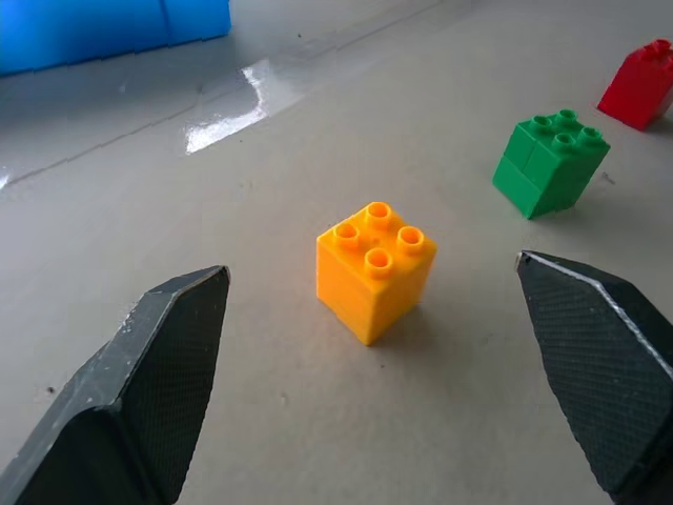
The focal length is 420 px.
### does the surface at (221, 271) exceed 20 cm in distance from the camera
no

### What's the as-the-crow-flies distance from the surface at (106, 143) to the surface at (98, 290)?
I get 11.2 cm.

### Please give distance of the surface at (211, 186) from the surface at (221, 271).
I get 13.0 cm.

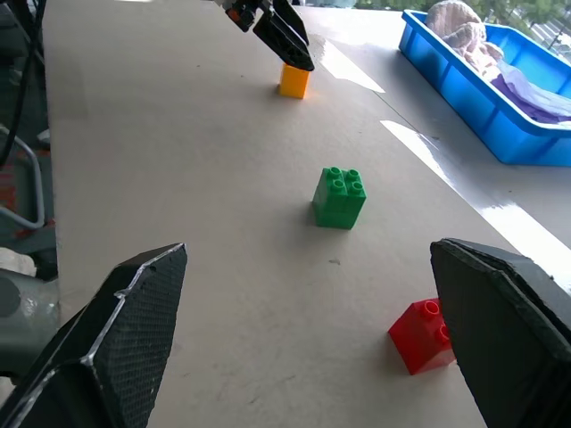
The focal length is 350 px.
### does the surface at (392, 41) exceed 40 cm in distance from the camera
yes

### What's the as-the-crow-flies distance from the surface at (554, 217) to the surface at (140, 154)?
I get 41.7 cm.

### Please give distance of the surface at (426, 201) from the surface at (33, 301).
I get 38.1 cm.

